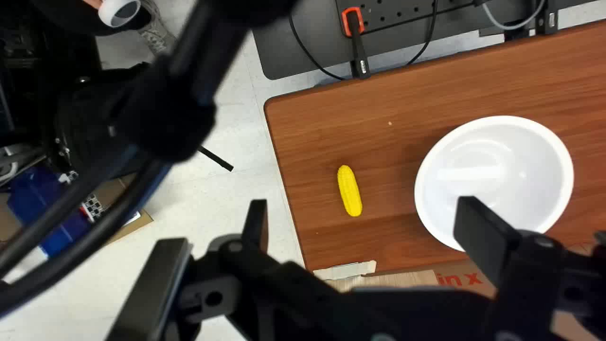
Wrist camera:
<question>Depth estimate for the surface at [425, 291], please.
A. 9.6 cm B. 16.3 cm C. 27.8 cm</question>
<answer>A. 9.6 cm</answer>
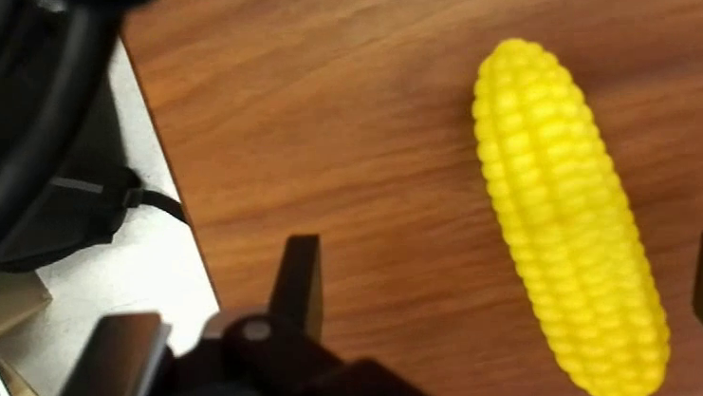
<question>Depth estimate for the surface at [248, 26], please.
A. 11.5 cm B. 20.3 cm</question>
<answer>B. 20.3 cm</answer>
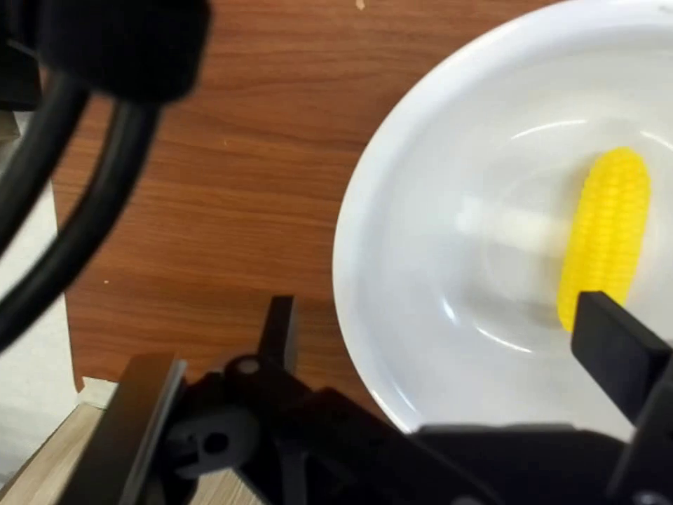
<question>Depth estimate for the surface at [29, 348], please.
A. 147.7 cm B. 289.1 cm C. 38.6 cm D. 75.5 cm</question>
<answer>A. 147.7 cm</answer>
